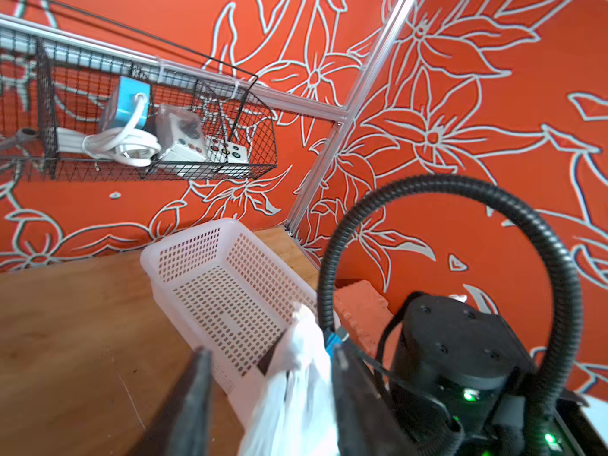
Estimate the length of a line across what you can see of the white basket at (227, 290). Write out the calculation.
Actual span ≈ 24.9 cm
Opposite edges: (187, 341), (289, 267)
Span in the image = √((289 − 187)² + (341 − 267)²) = 126 px
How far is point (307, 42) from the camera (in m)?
0.64
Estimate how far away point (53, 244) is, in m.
0.55
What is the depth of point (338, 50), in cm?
71.2
